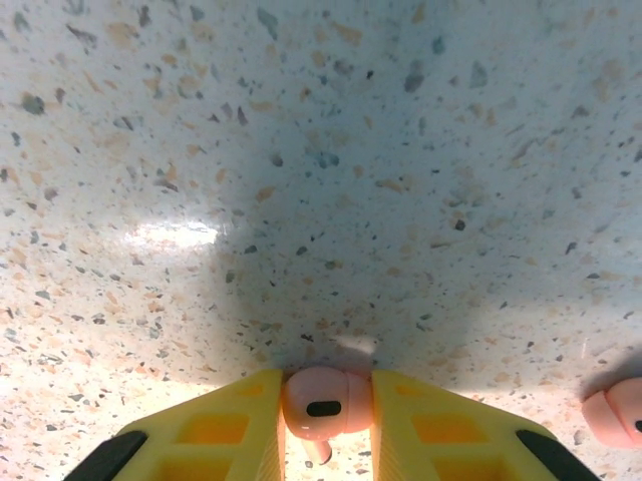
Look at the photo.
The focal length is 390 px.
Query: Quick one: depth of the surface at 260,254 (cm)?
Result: 8 centimetres.
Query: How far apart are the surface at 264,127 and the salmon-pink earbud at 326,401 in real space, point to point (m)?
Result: 0.06 metres.
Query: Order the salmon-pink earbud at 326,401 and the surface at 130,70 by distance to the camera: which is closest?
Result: The surface at 130,70.
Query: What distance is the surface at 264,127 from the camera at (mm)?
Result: 65 millimetres.
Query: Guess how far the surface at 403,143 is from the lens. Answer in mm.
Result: 65 millimetres.
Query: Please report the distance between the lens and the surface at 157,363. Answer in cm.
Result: 9 centimetres.
